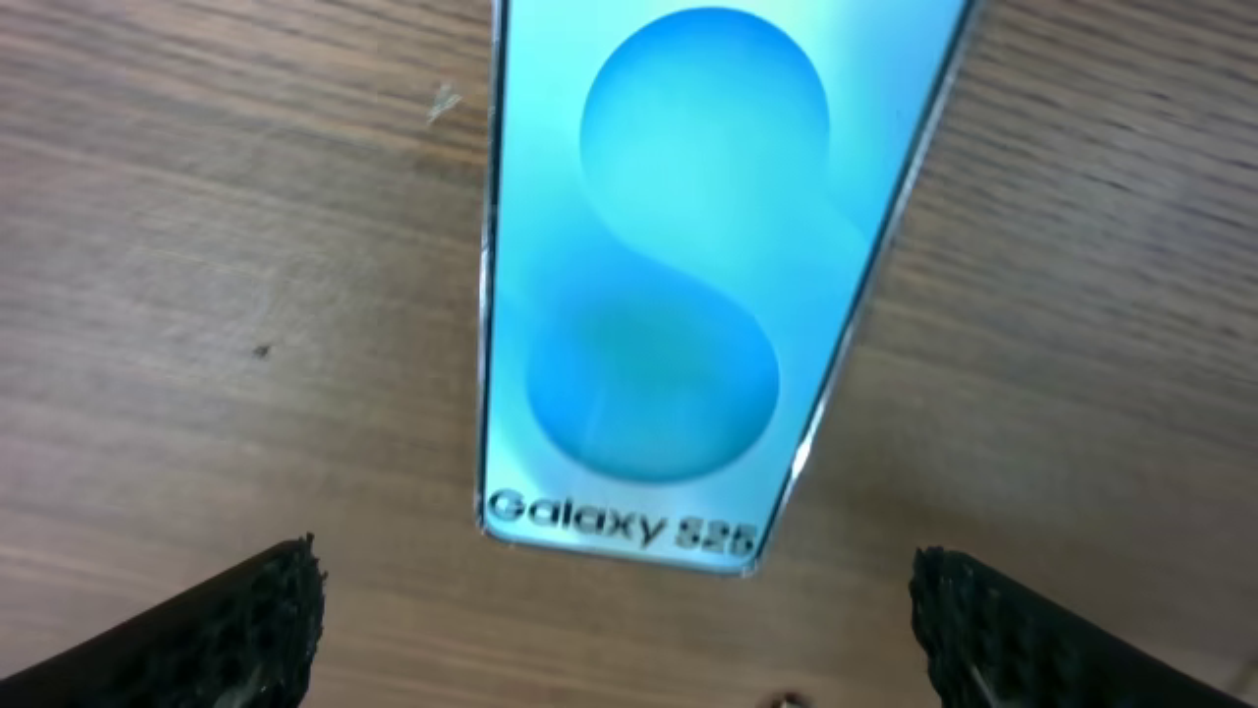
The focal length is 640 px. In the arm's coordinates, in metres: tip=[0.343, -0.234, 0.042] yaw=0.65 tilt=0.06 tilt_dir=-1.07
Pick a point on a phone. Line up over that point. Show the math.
Phone: pixel (714, 126)
Spot straight below the gripper: (628, 413)
Error right in the image ≈ 0.014 m
Error up in the image ≈ 0.058 m
Image right, in the arm's axes = (cos(yaw), sin(yaw)) = (cos(0.65), sin(0.65)) = (0.796, 0.605)
Image up, in the arm's axes = (-sin(yaw), cos(yaw)) = (-0.605, 0.796)
Move = error right × image right + error up × image up = 0.014 × (0.796, 0.605) + 0.058 × (-0.605, 0.796) = (-0.024, 0.055) m
New position = tip + move = (0.343, -0.234) + (-0.024, 0.055) = (0.319, -0.179) m
Length of the move = √((-0.024)² + 0.055²) = 0.060 m
Already lined up (within 0.02 m)? 0.060 ≥ 0.02, so no
